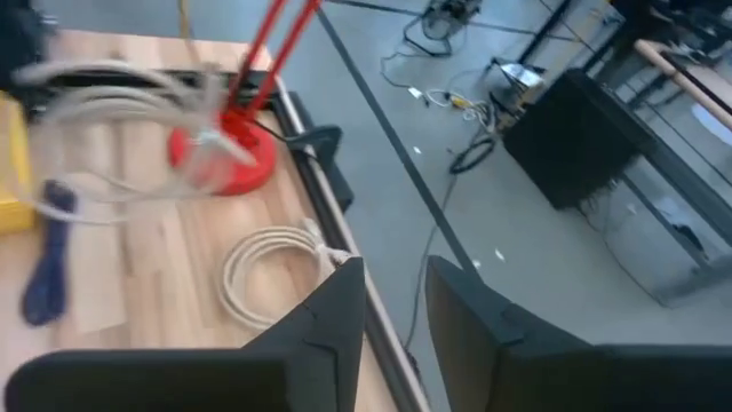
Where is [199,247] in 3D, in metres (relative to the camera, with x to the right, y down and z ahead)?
(-0.202, 0.049, 0.458)

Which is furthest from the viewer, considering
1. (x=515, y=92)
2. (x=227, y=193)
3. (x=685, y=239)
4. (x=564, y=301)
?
(x=515, y=92)

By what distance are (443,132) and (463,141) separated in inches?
5.80

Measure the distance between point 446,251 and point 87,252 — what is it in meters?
1.526

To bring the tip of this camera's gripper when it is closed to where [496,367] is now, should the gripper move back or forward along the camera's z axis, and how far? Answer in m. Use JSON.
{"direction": "back", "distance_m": 0.045}

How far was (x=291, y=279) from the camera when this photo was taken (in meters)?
0.478

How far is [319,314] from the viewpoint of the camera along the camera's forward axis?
0.068 metres

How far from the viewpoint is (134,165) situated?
19.18 inches

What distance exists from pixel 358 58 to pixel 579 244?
1.777m

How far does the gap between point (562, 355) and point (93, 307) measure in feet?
1.507

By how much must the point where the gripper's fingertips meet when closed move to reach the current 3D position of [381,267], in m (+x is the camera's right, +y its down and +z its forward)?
(0.068, 0.231, 1.461)

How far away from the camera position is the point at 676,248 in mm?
2515

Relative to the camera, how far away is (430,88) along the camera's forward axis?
2.542m

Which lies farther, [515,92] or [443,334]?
[515,92]

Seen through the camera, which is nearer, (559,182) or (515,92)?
(559,182)

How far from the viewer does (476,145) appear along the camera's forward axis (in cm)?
209.9

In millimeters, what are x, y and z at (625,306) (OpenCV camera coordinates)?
(1432, 534, 2007)

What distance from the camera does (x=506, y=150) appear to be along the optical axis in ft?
8.022

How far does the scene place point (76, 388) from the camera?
0.115ft

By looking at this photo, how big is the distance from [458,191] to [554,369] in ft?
6.718

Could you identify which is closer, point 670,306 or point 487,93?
point 670,306

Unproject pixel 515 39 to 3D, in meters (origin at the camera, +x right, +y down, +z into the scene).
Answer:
(1.498, -1.657, 3.625)

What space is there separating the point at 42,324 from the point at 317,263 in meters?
0.292

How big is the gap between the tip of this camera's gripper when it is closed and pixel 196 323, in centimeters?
37.4

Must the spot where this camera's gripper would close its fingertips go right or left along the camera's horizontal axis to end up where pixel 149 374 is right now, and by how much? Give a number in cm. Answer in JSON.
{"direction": "left", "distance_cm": 3.1}

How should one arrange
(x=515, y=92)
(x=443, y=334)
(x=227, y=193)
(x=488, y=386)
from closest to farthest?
1. (x=488, y=386)
2. (x=443, y=334)
3. (x=227, y=193)
4. (x=515, y=92)

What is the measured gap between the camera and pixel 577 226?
89.04 inches
